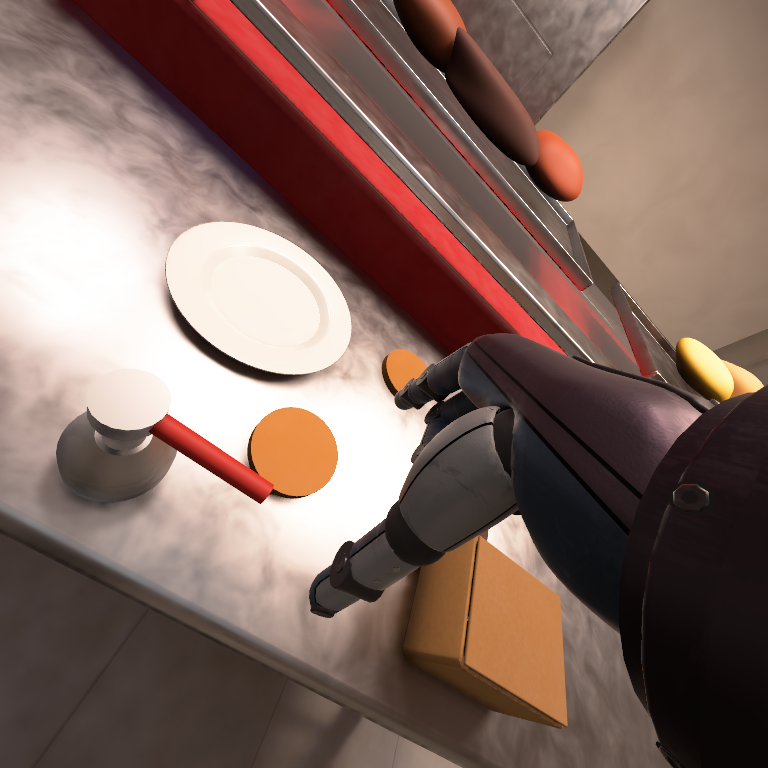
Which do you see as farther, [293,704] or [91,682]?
[293,704]

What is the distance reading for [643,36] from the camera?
1972mm

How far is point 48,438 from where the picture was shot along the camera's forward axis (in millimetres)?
275

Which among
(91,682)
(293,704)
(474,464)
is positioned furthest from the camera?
(293,704)

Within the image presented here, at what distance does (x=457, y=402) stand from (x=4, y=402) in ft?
1.192

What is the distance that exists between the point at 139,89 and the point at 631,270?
335.8 cm

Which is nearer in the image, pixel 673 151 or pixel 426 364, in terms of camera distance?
pixel 426 364

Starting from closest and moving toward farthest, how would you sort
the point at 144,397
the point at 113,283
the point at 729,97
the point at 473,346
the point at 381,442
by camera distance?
1. the point at 473,346
2. the point at 144,397
3. the point at 113,283
4. the point at 381,442
5. the point at 729,97

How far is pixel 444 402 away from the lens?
0.151 m

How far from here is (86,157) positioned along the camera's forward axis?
1.354ft

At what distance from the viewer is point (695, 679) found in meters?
0.032

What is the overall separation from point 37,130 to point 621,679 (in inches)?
45.86

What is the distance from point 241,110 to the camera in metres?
0.605

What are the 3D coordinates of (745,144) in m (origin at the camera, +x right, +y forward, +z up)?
(2.316, 2.119, 1.535)

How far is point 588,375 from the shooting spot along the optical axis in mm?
68

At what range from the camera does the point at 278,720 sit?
0.927 metres

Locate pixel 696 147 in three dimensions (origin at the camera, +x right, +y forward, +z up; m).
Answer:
(2.074, 2.195, 1.570)

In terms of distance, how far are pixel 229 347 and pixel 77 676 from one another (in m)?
0.951

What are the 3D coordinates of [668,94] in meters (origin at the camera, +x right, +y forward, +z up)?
(1.794, 2.086, 1.826)

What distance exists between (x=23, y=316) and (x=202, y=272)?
0.572 ft

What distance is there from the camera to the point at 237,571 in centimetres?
31.1

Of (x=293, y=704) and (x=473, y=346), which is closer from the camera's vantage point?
(x=473, y=346)

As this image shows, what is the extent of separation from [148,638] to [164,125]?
1139 mm
